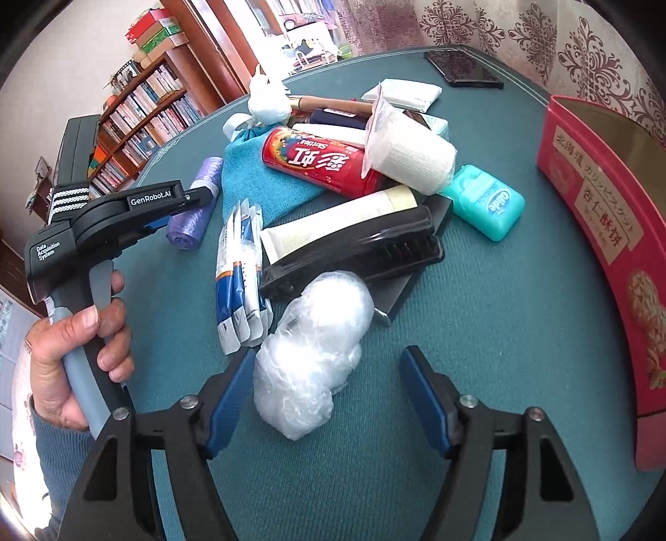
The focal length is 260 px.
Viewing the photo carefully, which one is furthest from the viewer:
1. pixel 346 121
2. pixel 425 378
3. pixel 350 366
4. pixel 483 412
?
pixel 346 121

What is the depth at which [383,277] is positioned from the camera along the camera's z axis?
4.79 inches

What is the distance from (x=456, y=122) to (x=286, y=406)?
260mm

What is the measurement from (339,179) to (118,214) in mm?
137

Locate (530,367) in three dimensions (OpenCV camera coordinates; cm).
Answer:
(10.1, 4.1, 9.2)

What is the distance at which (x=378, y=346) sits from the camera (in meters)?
0.126

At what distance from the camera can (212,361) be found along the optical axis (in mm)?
155

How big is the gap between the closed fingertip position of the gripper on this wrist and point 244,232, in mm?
91

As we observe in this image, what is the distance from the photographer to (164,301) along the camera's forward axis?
20.2cm

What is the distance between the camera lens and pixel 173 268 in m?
0.218

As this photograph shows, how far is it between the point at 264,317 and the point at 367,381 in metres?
0.067

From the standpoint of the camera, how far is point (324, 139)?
0.158m

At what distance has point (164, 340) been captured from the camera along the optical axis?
18.0 centimetres

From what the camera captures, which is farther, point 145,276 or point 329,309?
point 145,276

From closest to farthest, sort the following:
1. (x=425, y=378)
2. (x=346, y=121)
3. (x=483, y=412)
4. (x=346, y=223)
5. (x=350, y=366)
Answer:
(x=483, y=412) < (x=425, y=378) < (x=350, y=366) < (x=346, y=223) < (x=346, y=121)

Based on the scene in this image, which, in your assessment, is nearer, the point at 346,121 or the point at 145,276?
the point at 346,121

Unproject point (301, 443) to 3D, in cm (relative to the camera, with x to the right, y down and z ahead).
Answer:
(-1.3, 8.3, 11.5)

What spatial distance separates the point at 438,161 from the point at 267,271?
113 mm

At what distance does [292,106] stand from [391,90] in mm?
106

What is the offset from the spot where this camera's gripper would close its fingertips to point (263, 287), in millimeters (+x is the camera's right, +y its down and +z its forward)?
(-37, -34, 12)

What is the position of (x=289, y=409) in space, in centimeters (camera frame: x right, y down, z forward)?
(-1.6, 5.2, 9.7)

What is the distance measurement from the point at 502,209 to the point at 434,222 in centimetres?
4.4

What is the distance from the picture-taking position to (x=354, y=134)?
0.156 m

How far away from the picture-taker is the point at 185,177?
31.1 cm

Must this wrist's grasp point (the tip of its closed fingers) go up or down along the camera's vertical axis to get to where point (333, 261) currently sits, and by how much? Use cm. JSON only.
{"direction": "up", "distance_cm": 4.7}

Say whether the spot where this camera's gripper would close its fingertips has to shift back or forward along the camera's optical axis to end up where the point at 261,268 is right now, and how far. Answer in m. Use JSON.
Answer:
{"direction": "forward", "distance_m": 0.032}

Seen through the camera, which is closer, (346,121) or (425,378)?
(425,378)
